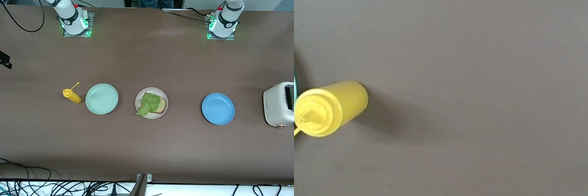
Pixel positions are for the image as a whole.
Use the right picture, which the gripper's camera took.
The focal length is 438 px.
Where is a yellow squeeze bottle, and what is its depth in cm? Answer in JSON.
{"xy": [331, 107], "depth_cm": 42.3}
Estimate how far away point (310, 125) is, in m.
0.411
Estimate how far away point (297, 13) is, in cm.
54.4
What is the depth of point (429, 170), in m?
0.571
